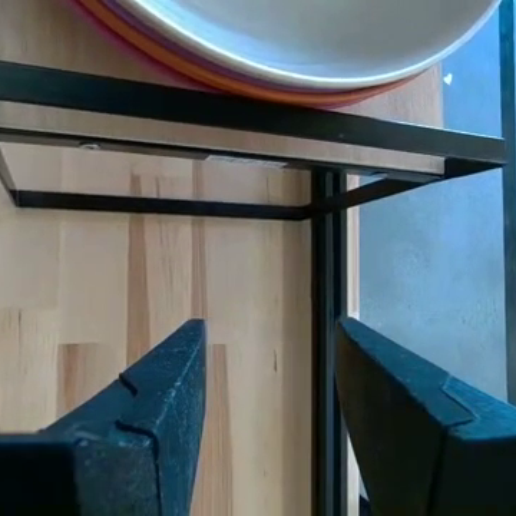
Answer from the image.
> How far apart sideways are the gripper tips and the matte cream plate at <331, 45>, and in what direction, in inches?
Just about 1 in right.
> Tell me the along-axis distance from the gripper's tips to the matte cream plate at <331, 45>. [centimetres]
9 cm.
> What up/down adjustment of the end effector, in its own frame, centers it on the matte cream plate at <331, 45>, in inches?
It's 3 in up in the gripper's frame.
